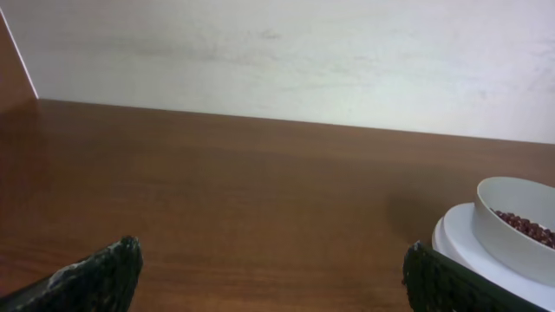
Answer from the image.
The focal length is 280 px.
Q: How should I move, left or right, to get my gripper in line with the bowl at (512,198)? Reply in plain English.
A: Right, I think.
Q: How far must you still advance to be level with the bowl at (512,198)? Reply in plain English.
A: Still 18.9 cm.
